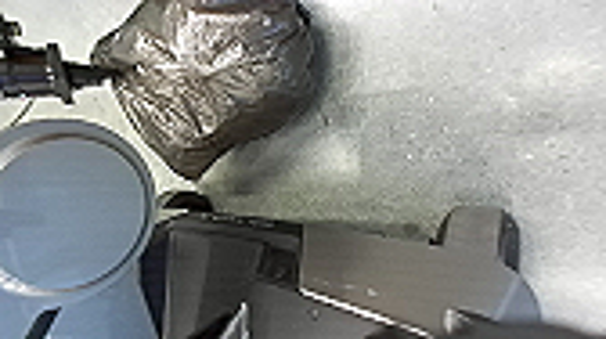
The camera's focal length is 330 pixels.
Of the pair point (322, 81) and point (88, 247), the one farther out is point (322, 81).
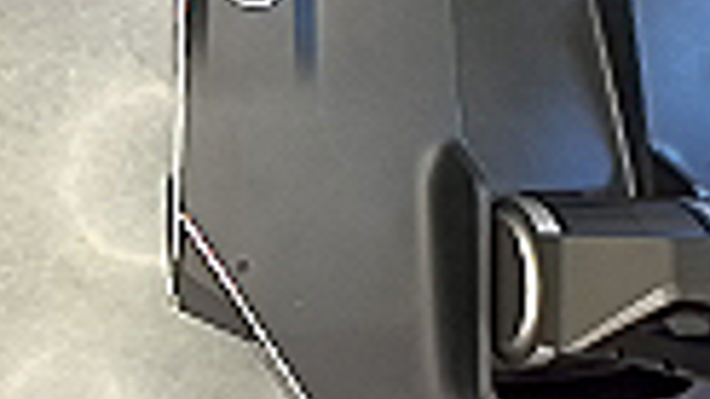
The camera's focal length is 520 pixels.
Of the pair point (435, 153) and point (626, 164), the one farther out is point (626, 164).
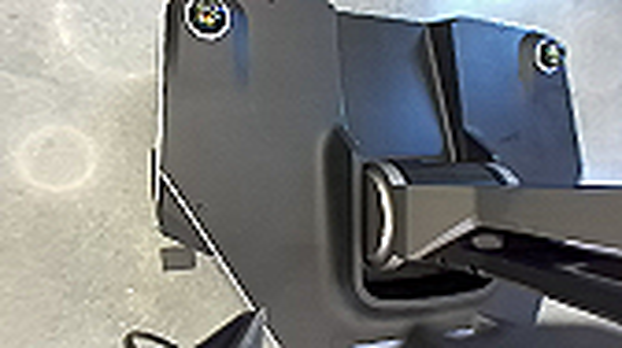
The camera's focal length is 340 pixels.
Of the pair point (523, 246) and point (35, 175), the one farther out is point (35, 175).
